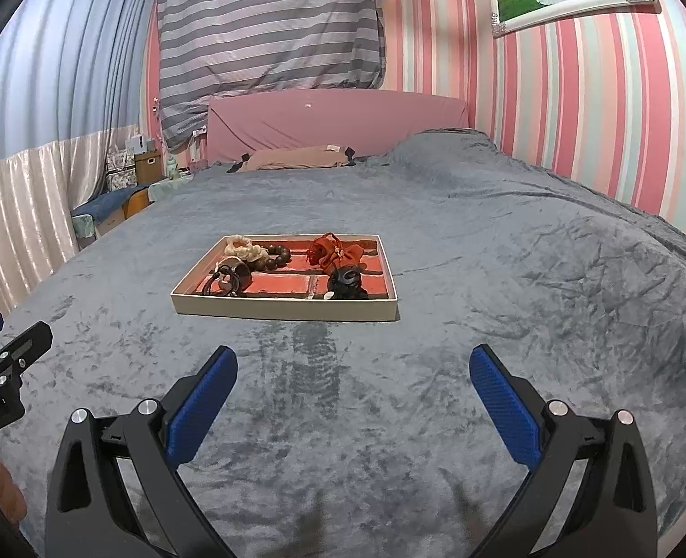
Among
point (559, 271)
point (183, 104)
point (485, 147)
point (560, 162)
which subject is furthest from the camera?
point (183, 104)

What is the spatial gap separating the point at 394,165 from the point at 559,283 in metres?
1.38

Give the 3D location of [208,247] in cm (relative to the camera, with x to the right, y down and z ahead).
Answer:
(-31.5, -7.1, 60.7)

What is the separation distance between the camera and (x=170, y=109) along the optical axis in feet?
5.40

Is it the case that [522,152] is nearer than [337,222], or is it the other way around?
[337,222]

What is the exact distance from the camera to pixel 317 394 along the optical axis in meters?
0.28

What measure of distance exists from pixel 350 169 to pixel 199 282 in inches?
48.75

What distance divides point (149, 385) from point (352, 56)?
217.7 cm

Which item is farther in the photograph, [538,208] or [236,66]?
[236,66]

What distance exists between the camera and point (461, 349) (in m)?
0.33

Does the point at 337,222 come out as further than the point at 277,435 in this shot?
Yes

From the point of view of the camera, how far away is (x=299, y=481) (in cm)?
19.2

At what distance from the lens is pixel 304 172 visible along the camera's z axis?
1422 mm

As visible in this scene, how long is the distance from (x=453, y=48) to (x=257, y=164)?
1.83m

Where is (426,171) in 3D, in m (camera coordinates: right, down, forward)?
(0.379, -0.488, 1.189)

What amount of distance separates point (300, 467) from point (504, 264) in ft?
1.56

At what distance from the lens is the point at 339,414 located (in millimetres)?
257

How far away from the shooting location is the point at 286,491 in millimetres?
182

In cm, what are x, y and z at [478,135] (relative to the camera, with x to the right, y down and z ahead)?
(91.0, -96.1, 157.2)

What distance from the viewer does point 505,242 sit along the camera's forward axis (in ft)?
1.75

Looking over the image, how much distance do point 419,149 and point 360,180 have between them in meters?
0.58

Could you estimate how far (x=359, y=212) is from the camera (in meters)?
0.82

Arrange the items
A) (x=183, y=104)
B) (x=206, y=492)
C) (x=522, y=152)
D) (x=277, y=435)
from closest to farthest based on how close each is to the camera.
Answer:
(x=206, y=492) < (x=277, y=435) < (x=522, y=152) < (x=183, y=104)
